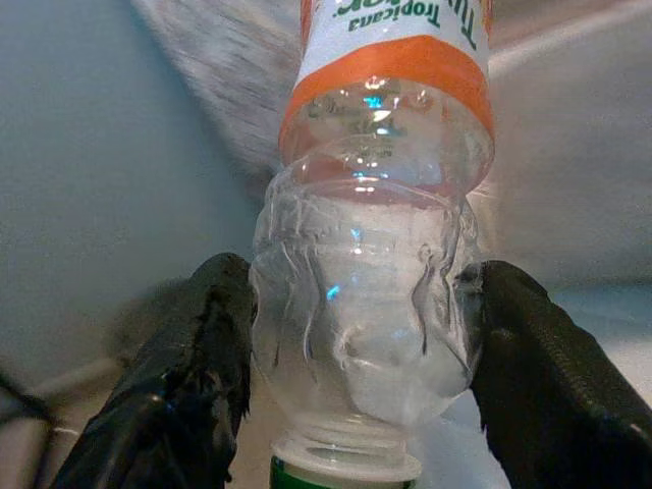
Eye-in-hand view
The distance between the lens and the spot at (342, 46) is 3 in.
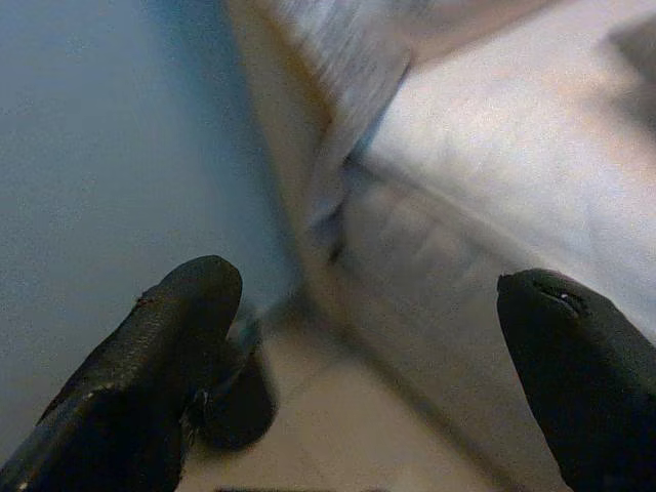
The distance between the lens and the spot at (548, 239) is 17 in.
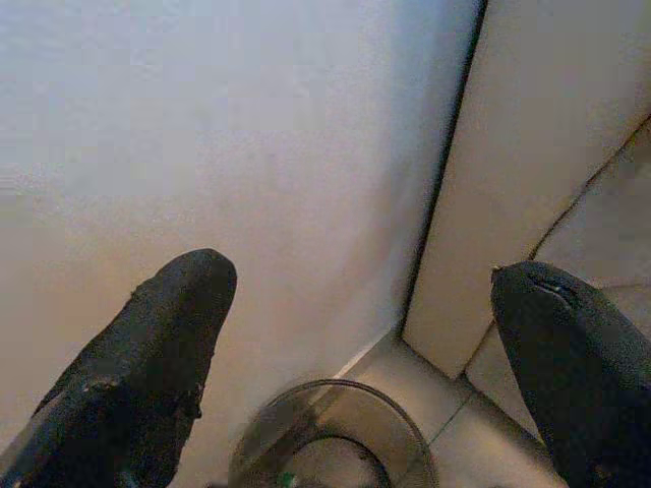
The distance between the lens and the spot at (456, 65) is 16 in.
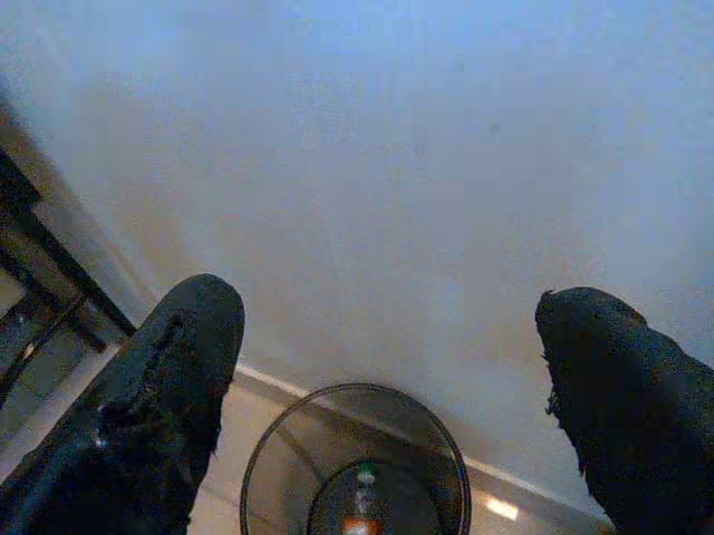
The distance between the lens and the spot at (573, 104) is 9 in.
